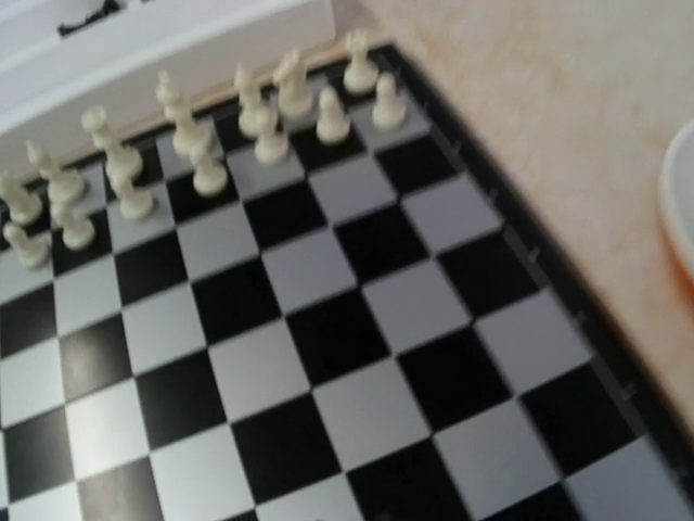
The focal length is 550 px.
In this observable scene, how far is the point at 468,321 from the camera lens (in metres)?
0.198

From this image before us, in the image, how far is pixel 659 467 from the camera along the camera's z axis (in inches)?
6.25

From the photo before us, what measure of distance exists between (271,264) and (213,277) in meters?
0.025

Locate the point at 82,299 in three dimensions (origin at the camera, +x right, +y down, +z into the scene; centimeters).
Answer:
(-11.3, 1.7, 22.9)

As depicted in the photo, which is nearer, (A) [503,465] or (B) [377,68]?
(A) [503,465]

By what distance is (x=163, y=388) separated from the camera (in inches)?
7.88

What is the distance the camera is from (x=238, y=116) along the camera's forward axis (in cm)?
27.8

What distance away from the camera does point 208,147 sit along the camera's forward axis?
0.266m

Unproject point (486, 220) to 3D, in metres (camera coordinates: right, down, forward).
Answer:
(0.059, -0.016, 0.222)

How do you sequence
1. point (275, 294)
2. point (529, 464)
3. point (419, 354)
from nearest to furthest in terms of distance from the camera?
point (529, 464) < point (419, 354) < point (275, 294)

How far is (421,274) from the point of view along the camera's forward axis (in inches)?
8.34

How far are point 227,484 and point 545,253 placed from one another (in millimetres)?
146

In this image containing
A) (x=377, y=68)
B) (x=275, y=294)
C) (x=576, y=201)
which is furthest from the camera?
(x=377, y=68)

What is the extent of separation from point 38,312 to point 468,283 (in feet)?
0.609

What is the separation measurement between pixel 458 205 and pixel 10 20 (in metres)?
0.372

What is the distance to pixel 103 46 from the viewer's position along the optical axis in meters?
0.343

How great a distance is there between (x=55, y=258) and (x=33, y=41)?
0.827ft

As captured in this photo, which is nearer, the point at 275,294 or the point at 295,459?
the point at 295,459

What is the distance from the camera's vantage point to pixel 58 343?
0.715 ft

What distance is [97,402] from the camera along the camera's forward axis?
20.1 cm

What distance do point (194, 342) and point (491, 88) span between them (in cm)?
20.3

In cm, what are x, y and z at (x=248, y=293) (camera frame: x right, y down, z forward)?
(-3.7, 1.3, 21.8)

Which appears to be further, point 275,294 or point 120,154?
point 120,154
